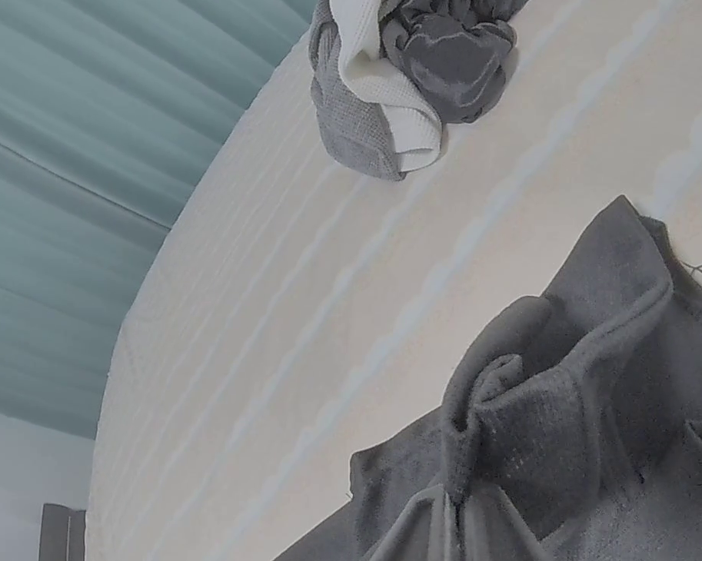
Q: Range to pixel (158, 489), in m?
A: 0.49 m
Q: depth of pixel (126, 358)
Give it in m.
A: 1.12 m
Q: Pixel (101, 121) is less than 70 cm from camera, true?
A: no
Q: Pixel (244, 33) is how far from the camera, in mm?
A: 1301 mm
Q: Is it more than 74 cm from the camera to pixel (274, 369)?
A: no
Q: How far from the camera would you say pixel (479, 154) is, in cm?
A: 23 cm
